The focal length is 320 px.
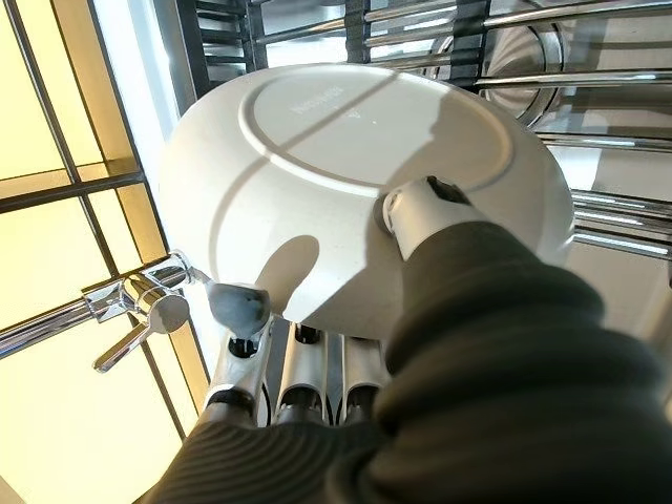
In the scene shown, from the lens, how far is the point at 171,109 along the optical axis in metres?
0.301

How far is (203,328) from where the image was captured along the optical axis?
43.3cm

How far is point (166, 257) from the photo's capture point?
0.379 meters

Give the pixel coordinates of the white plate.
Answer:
(347,159)
